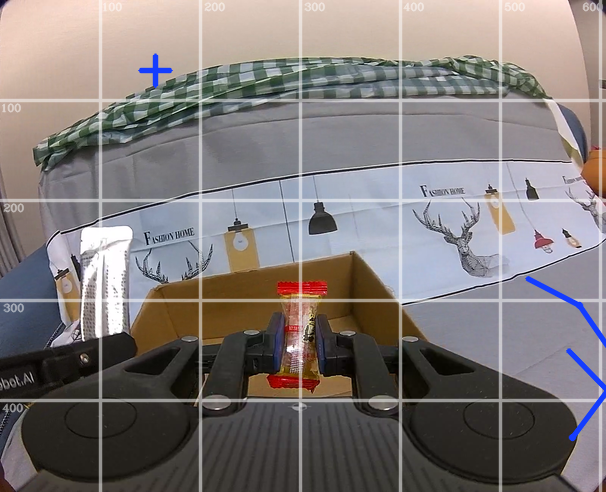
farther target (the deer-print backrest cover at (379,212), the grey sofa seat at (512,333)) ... The deer-print backrest cover.
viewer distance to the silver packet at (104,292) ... 14 centimetres.
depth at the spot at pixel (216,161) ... 54 centimetres.
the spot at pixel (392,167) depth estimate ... 58 centimetres.
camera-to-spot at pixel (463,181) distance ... 58 centimetres.
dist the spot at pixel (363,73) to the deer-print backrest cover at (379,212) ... 33 centimetres.
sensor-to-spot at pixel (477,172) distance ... 59 centimetres.
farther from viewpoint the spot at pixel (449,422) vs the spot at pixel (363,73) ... The spot at pixel (363,73).
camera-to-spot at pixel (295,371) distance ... 13 centimetres.
